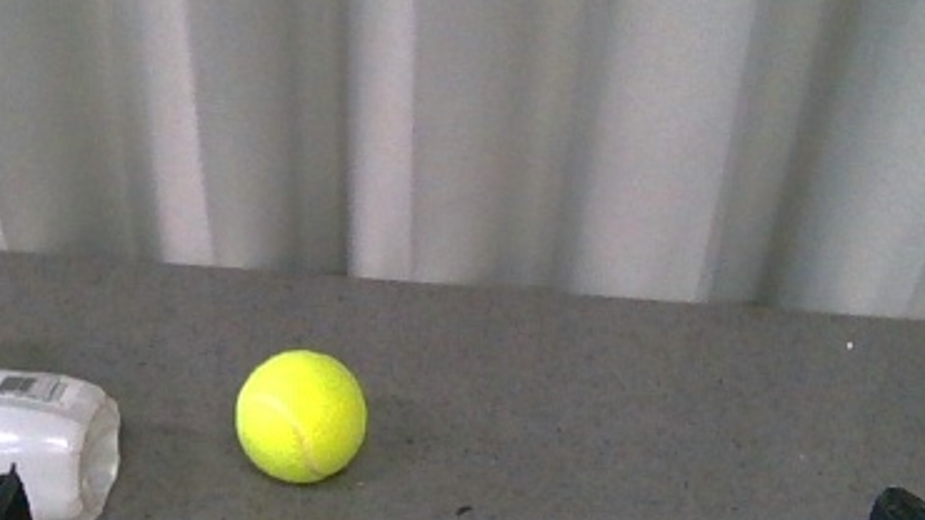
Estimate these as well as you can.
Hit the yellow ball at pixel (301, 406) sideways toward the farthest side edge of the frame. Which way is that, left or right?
right
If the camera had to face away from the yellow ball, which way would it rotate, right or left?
right
